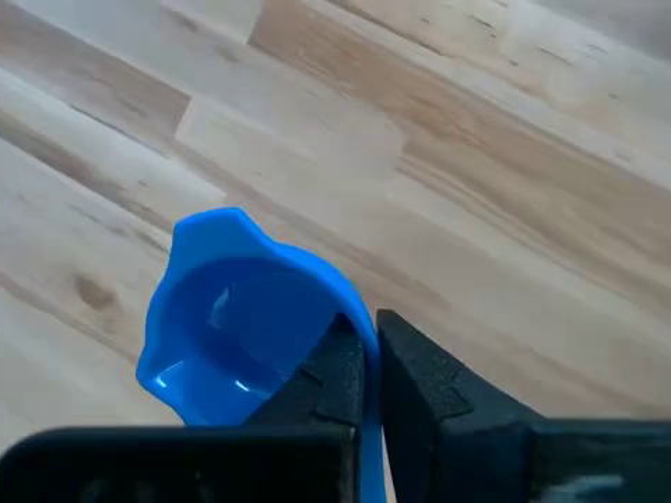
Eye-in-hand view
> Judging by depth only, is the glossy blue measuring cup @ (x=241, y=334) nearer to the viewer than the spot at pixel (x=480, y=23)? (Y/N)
Y
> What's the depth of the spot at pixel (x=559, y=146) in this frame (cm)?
It's 26.3 cm away.
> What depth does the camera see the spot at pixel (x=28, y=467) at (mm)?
34 mm or so.
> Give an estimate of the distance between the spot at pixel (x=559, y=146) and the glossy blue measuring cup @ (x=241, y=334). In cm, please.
Somewhere around 22.3 cm.
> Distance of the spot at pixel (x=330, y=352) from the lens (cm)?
Its depth is about 8.1 cm.
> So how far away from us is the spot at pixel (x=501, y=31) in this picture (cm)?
Roughly 26.2 cm.
